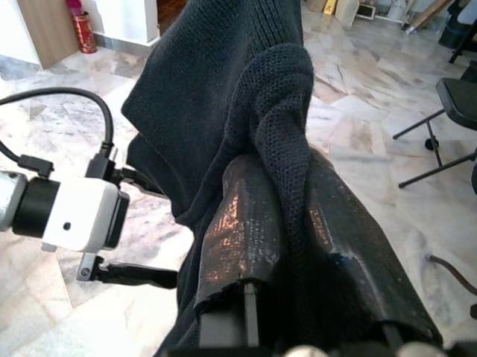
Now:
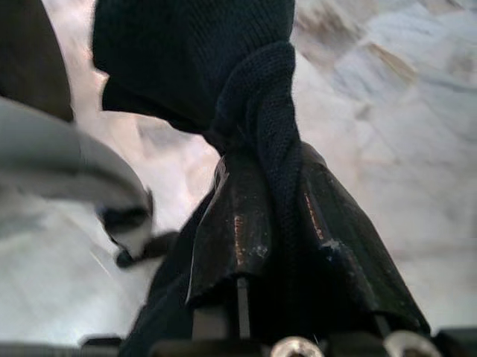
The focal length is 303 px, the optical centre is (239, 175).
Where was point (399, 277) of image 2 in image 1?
on the gripper
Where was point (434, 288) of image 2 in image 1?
out of view
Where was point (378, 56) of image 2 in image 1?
hidden
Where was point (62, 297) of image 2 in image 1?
out of view
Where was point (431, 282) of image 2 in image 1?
out of view
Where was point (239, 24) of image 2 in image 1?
moved
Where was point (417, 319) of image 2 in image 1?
on the gripper
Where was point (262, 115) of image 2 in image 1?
on the gripper
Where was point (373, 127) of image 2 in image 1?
hidden
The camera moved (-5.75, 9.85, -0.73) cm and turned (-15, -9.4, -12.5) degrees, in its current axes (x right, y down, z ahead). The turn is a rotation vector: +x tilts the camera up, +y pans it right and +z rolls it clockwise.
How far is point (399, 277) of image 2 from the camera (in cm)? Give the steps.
Match in image 1: it moves with the camera, so can't triangulate
Depth ≈ 6.9 cm
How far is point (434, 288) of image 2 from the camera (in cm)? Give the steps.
Match in image 1: out of view, so can't triangulate
Depth ≈ 87.7 cm
